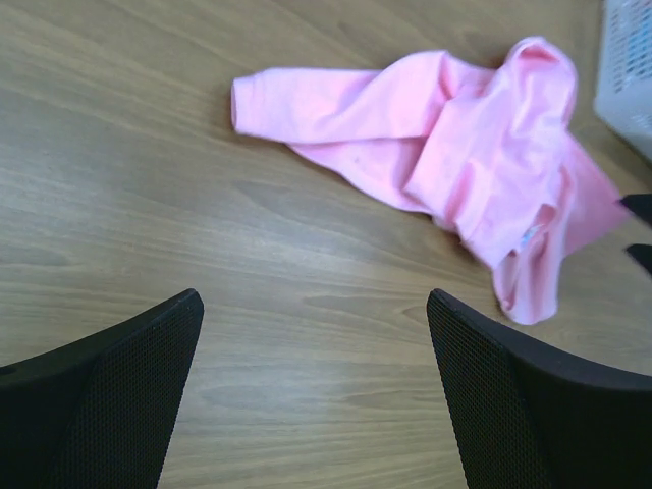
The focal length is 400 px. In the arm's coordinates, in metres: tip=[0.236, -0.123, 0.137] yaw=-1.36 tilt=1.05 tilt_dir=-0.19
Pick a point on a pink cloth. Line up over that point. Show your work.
Pink cloth: pixel (455, 142)
Spot straight below the gripper: (210, 287)
Error right in the picture ~ 0.194 m
Error up in the picture ~ 0.117 m
Picture right, in the arm's axes = (cos(yaw), sin(yaw)) = (cos(-1.36), sin(-1.36)) = (0.209, -0.978)
Picture up, in the arm's axes = (-sin(yaw), cos(yaw)) = (0.978, 0.209)
Move = error right * picture right + error up * picture up = 0.194 * (0.209, -0.978) + 0.117 * (0.978, 0.209) = (0.155, -0.165) m
New position = tip + move = (0.236, -0.123) + (0.155, -0.165) = (0.391, -0.288) m
Length of the move = sqrt(0.155**2 + (-0.165)**2) = 0.226 m
Lined up before the move (within 0.02 m)? 0.226 >= 0.02, so no
